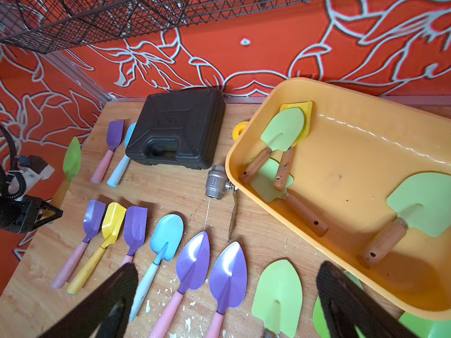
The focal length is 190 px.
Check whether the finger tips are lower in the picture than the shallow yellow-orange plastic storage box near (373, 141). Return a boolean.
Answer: True
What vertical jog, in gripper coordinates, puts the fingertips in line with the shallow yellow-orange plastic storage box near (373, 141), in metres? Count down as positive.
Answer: 0.034
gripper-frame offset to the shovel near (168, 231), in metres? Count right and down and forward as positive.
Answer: [-0.135, 0.226, 0.254]
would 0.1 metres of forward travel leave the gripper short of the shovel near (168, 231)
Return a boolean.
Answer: True
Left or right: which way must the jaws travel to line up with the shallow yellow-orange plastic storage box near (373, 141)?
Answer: right
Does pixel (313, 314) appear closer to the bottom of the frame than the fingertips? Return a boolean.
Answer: True
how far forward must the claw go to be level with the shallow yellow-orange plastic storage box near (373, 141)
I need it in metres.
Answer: 0.275
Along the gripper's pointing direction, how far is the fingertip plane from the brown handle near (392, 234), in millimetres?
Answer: 147
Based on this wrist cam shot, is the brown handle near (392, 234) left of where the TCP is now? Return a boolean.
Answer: False
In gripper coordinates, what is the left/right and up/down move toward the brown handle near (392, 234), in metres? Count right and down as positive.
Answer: [0.241, 0.122]
